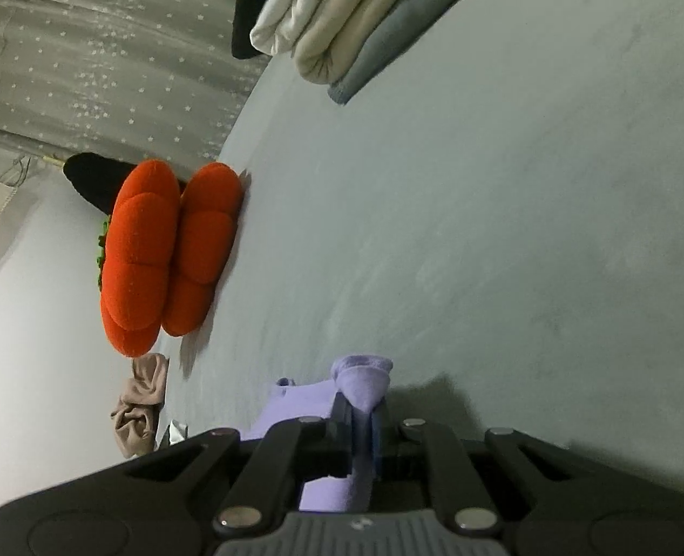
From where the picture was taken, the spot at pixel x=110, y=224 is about 0.59 m away.
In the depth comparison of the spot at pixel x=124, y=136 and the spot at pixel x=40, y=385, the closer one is the spot at pixel x=40, y=385.
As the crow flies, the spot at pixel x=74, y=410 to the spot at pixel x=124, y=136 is 1.71 m.
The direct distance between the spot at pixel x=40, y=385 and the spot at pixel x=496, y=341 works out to 2.14 m.
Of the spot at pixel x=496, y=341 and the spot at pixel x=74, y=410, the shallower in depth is the spot at pixel x=496, y=341.
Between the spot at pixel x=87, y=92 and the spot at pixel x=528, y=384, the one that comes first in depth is the spot at pixel x=528, y=384.
